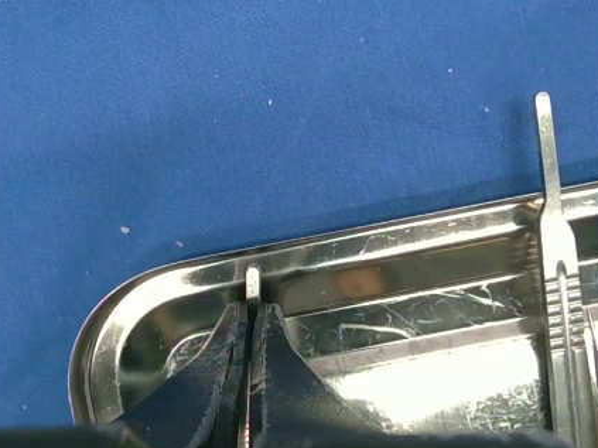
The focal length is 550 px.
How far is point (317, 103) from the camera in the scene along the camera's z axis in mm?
143

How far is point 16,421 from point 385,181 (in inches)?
4.82

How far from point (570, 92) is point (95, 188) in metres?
0.127

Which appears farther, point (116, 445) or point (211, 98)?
point (211, 98)

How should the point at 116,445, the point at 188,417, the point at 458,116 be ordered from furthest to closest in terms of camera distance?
1. the point at 458,116
2. the point at 188,417
3. the point at 116,445

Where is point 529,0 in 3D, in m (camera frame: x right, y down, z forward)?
(0.059, -0.057, 0.140)

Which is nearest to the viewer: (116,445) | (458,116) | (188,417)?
(116,445)

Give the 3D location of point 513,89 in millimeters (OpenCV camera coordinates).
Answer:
(55, -35, 142)

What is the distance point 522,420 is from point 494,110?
84mm

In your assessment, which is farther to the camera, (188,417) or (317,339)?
(317,339)

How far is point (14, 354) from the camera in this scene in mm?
151

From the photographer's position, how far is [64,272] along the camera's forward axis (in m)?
0.148

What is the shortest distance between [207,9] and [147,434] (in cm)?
11.1

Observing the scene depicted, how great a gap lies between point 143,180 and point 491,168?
92 millimetres

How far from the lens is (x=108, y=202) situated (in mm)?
146

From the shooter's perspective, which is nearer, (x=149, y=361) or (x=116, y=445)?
(x=116, y=445)

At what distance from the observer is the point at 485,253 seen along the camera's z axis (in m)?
0.147

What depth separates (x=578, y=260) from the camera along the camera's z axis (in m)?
0.147

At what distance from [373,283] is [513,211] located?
0.134 ft

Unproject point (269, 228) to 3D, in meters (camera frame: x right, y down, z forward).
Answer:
(-0.008, 0.001, 0.146)

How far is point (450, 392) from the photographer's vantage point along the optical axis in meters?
0.151

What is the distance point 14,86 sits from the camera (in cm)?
14.5

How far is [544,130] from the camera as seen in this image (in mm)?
139
